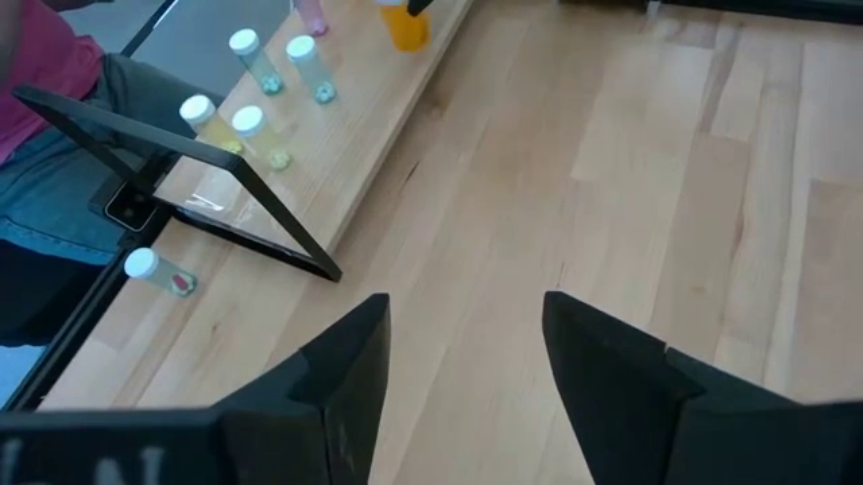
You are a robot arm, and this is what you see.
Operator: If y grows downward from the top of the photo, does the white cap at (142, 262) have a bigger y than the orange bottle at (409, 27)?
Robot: yes
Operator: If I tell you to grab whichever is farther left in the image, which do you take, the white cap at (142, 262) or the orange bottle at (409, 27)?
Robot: the white cap
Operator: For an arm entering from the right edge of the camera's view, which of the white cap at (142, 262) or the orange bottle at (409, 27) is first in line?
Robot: the orange bottle
